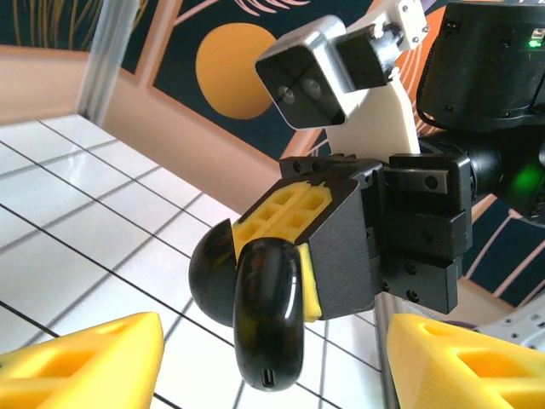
Question: Verify: the open black charging case located at (269, 325) has smaller depth from the camera than point (530, 367).
Answer: No.

Question: Next, the distance between the open black charging case located at (269, 325) and point (222, 365).
Answer: 337 millimetres.

Question: What depth would a depth sensor at the camera report for point (431, 372)?
Answer: 66 millimetres.

Question: Tell which is farther away: point (222, 365) or point (273, 112).
Answer: Point (273, 112).

